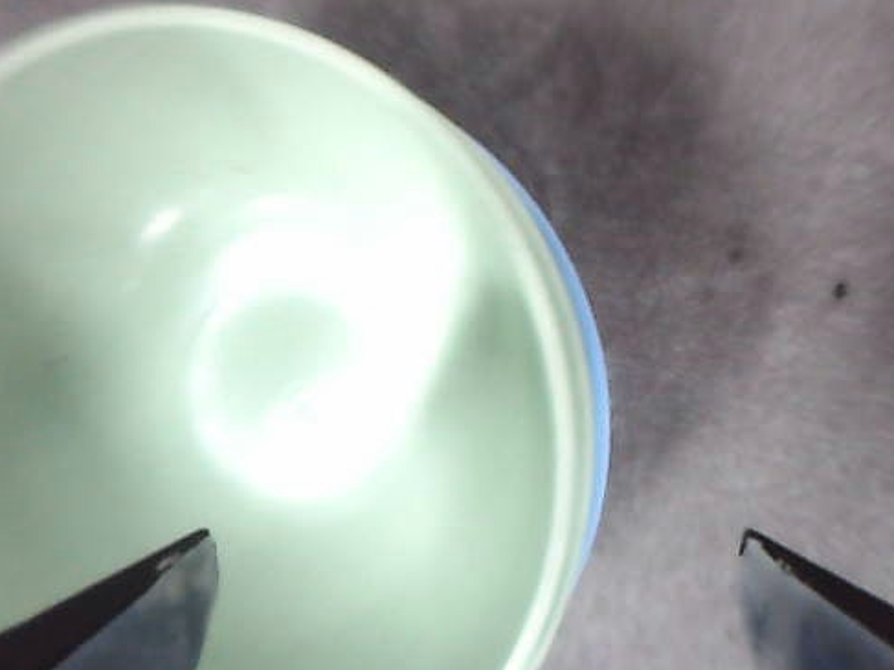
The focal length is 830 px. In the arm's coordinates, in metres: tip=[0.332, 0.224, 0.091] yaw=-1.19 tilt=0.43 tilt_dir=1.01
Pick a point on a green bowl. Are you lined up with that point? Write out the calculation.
Green bowl: pixel (210, 283)
Spot straight below the gripper: (515, 520)
Error right in the picture ~ -0.081 m
Error up in the picture ~ 0.050 m
Picture right, in the arm's axes = (cos(yaw), sin(yaw)) = (cos(-1.19), sin(-1.19)) = (0.372, -0.928)
Picture up, in the arm's axes = (-sin(yaw), cos(yaw)) = (0.928, 0.372)
Move = error right * picture right + error up * picture up = -0.081 * (0.372, -0.928) + 0.050 * (0.928, 0.372) = (0.016, 0.094) m
Target = tip + move = (0.332, 0.224) + (0.016, 0.094) = (0.348, 0.318) m
Length of the move = sqrt(0.016**2 + 0.094**2) = 0.095 m
Lined up (within 0.02 m)? 0.095 >= 0.02, so no
